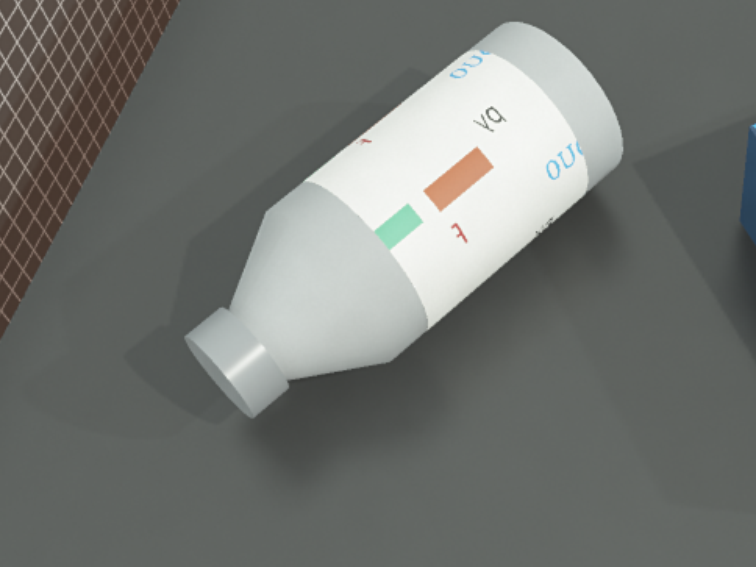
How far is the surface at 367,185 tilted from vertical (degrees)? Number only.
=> 88
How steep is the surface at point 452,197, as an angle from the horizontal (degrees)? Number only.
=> 39
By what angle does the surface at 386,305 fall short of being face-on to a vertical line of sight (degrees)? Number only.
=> 63
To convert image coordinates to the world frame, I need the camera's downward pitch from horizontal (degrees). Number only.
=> 55
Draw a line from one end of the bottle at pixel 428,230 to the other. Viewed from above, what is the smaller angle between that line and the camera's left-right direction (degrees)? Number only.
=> 41
